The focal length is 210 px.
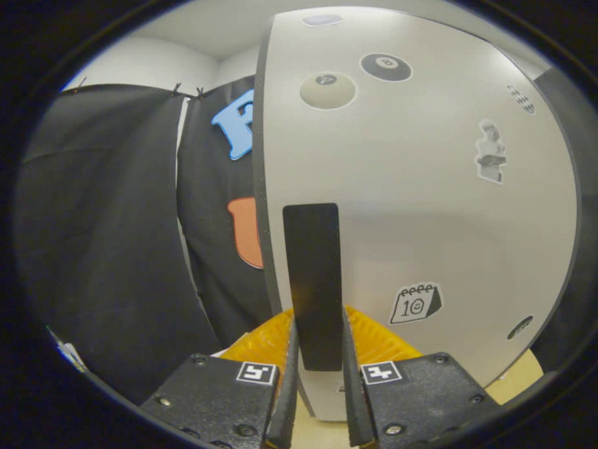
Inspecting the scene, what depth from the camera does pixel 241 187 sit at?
2.533ft

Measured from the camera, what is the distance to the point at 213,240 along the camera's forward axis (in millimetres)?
779

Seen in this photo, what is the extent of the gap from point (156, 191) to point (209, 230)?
1.098 ft

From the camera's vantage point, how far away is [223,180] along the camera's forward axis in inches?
31.13

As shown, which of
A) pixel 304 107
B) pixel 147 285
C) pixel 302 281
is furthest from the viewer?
pixel 147 285

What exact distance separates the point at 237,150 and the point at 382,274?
82.4 centimetres

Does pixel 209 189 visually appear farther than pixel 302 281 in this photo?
Yes

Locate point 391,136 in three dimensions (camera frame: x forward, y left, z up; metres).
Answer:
(0.143, -0.074, 0.084)

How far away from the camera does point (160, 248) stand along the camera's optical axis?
2.382 feet

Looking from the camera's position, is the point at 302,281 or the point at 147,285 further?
the point at 147,285

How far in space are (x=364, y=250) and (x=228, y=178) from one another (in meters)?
0.755

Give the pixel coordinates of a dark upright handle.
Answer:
(313,276)

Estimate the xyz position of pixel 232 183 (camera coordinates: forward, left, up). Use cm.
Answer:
(78.2, 26.8, 18.7)

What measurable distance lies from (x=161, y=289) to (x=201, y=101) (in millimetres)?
1119

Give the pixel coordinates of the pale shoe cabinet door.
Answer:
(413, 205)

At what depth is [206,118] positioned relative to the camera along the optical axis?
84.2cm

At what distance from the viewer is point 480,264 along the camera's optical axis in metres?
0.134

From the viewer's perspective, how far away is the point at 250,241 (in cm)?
74.3

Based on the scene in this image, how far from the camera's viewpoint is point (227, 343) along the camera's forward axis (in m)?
0.803
